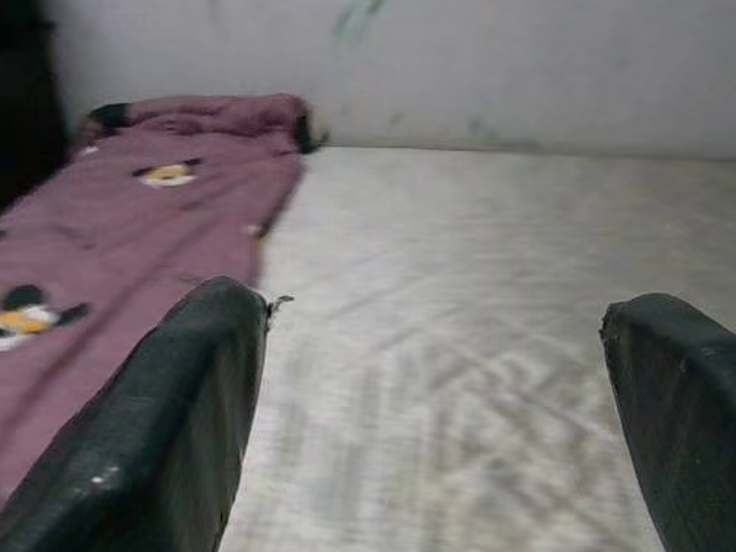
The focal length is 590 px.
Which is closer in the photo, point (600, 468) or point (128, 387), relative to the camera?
point (128, 387)

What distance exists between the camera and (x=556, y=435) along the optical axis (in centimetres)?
60.4

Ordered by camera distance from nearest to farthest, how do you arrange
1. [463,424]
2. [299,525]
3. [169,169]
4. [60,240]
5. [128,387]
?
[128,387]
[299,525]
[463,424]
[60,240]
[169,169]

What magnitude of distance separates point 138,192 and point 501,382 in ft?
2.45

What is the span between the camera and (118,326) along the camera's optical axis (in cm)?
72.4

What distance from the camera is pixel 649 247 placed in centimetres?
96.1

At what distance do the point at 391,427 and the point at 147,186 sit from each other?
2.363 feet

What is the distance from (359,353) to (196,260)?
0.30 meters

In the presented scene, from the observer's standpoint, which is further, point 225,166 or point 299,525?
point 225,166

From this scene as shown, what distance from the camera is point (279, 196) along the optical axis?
3.589ft

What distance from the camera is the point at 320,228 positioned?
1.02m

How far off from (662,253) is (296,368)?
0.63 m

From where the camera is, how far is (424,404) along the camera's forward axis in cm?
64.3

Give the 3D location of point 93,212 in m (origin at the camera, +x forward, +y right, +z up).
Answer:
(1.006, -0.459, 0.106)

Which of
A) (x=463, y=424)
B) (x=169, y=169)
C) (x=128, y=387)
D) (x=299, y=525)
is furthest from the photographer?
(x=169, y=169)

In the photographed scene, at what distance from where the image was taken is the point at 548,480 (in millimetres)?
554

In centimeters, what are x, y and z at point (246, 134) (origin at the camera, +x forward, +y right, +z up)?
(130.1, -26.4, 30.9)

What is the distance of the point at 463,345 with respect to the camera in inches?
28.97

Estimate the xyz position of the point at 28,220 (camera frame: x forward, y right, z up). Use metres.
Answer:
(0.989, -0.558, 0.092)

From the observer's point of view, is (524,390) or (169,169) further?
(169,169)

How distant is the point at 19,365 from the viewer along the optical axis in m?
0.67

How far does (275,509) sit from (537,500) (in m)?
0.24

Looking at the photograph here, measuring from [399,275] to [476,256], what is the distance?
0.14 metres
